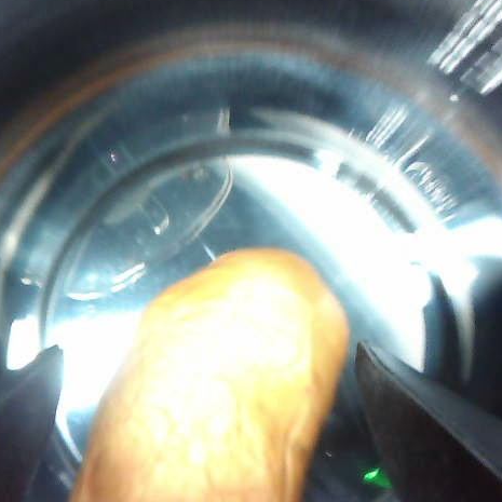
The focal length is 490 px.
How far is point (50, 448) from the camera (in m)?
0.148
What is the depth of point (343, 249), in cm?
17.2
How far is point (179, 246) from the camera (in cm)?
18.1
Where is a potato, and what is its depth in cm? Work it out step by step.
Location: (217, 402)
Edges: (126, 360), (323, 420)
Apparent size = sqrt((323 - 126)**2 + (420 - 360)**2) = 206 px
Actual size ~ 4.2 cm
Depth = focal length * actual size / apparent size = 490 * 4.2 / 206 = 10.0 cm
